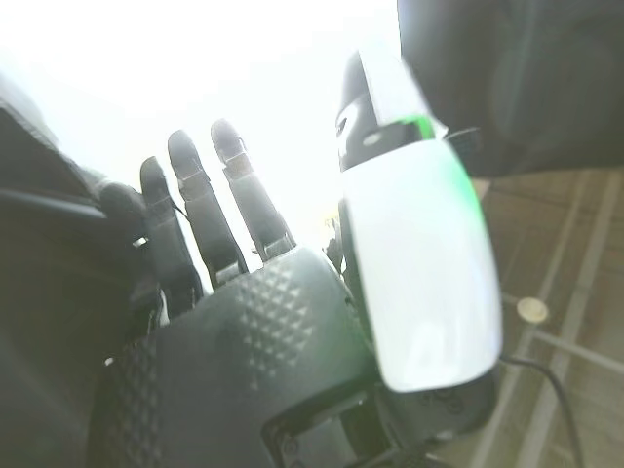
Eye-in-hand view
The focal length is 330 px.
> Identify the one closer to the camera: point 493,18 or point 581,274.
point 493,18
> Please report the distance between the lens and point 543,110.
roughly 0.90 meters
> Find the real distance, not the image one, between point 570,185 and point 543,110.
roughly 3.01 meters
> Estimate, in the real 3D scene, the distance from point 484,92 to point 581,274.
roughly 2.34 meters
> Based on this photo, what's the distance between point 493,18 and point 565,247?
roughly 2.58 meters
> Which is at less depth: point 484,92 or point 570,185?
point 484,92
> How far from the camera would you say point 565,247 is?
roughly 2.65 meters
